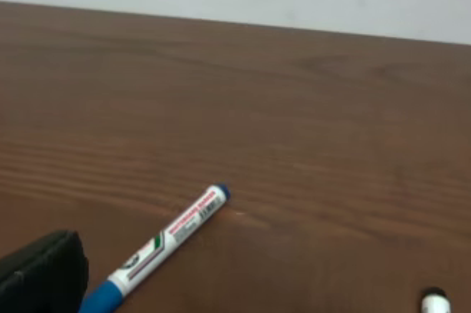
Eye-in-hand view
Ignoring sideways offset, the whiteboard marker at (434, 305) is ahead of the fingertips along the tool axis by 11.0 centimetres.
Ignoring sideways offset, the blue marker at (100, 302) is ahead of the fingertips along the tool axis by 10.7 centimetres.
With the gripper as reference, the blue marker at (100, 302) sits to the left.
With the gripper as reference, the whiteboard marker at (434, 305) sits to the right.
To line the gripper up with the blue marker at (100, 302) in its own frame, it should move 10.8 centimetres to the left and 14.4 centimetres down.
